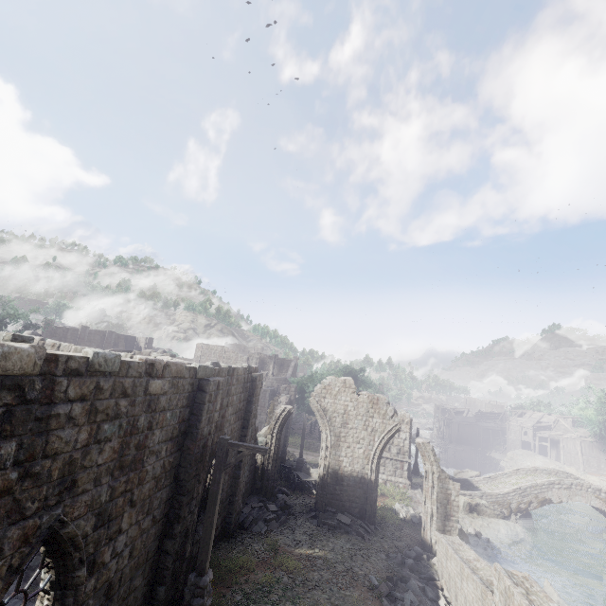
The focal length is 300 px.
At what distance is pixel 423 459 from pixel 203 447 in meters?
13.3

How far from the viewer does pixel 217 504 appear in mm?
8805

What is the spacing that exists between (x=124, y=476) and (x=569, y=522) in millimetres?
42126

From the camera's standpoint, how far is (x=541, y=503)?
25609 mm

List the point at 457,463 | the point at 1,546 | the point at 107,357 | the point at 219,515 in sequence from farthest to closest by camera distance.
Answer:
the point at 457,463 > the point at 219,515 > the point at 107,357 > the point at 1,546

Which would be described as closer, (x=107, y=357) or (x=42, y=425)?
(x=42, y=425)

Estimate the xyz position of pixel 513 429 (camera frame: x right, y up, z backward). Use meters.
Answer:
(46.15, -27.69, -66.38)

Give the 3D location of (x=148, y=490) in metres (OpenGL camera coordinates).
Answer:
(-3.78, -4.56, -7.39)

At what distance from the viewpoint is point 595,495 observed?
991 inches

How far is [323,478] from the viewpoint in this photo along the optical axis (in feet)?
57.0

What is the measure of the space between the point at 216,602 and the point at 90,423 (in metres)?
7.98

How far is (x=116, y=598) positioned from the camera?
6.61 meters

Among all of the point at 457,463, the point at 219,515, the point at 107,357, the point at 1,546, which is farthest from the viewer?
the point at 457,463

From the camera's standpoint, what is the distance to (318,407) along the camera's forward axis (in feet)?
59.8

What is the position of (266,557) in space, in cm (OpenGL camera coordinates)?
(-145, -1009, -1202)

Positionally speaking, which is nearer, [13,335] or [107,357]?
[13,335]

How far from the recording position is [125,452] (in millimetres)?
6504

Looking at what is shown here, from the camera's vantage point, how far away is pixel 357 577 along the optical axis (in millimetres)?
11711

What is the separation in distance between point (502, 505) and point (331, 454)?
19.5 meters

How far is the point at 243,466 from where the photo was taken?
1421 centimetres

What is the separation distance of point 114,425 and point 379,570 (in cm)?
1297

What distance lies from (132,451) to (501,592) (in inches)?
374

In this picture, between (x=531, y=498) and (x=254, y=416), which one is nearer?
(x=254, y=416)
